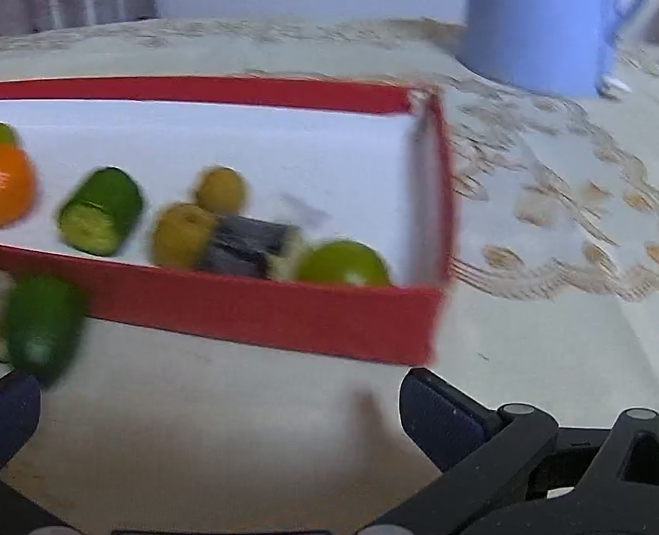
how far away is point 516,222 from point 372,167
(Unit: cm) Leave out the unit.
Answer:
8.5
Which one is closer up, point 136,106 or point 516,222?
Answer:
point 516,222
How much larger is the depth of point 351,4 than that of point 203,41? (Unit: cm) Leave out the unit.
Answer:
56.7
Could you check if point 372,167 is closer to the camera than 14 cm? True or false?
Answer:
False.
Looking at this photo, what's the depth of point 439,362? (Unit: cm) Leave out the unit.
Answer:
19.7
How far is point 485,359 from me, looking through this camera? (Unit: cm) Leave out the unit.
Answer:
19.9
In three-dimensional space, how far apart are point 439,362 and point 136,106? (Unit: cm) Leave out the unit.
Answer:
25.8
How far is it from point 485,359 over to point 203,41? (Unit: cm) Leave out the unit.
Answer:
46.6
